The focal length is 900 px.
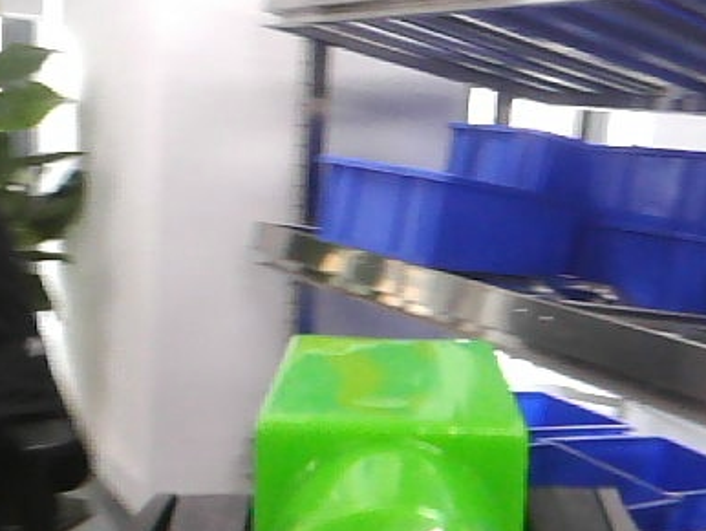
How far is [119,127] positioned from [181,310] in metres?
0.520

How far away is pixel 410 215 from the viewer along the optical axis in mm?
1861

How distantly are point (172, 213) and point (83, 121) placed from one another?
0.669 metres

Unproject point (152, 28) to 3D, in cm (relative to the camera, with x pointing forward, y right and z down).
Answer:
(231.9, -46.8, -55.5)

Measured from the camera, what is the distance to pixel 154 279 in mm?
2378

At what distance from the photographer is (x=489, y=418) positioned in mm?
101

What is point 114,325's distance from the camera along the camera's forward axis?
103.46 inches

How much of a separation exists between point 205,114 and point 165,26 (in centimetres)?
21.7

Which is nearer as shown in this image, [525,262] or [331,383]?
[331,383]

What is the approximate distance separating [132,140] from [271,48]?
16.58 inches

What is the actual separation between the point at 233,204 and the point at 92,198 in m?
0.565

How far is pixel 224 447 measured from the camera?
2.525m

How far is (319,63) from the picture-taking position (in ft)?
7.656

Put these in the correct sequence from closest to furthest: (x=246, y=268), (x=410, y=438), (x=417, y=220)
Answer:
(x=410, y=438)
(x=417, y=220)
(x=246, y=268)

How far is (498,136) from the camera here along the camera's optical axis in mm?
2269

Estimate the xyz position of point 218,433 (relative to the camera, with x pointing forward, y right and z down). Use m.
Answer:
(2.512, -0.348, 0.434)

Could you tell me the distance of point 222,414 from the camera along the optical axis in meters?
2.505

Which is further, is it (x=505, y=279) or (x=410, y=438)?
(x=505, y=279)

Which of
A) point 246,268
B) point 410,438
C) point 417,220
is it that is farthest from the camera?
point 246,268

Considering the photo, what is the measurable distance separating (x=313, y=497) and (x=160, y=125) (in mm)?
2297

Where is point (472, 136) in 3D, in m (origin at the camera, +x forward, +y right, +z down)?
(2.341, 0.288, -0.310)

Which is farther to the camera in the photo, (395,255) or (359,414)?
(395,255)

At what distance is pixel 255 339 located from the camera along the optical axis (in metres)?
2.506
